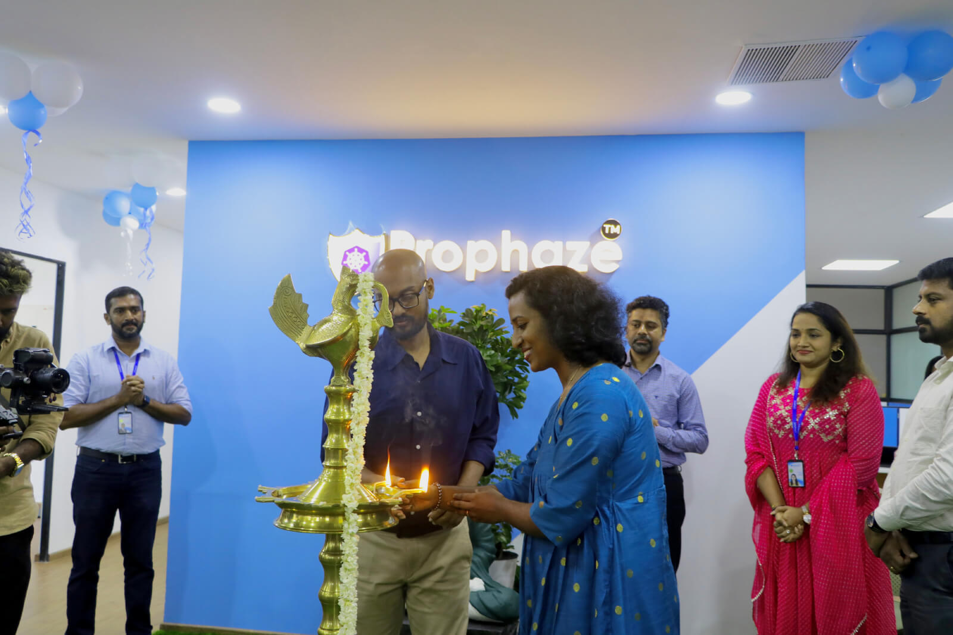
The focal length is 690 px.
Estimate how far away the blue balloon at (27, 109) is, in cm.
358.8
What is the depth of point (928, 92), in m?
3.268
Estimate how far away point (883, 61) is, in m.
3.117
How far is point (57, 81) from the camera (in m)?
3.549
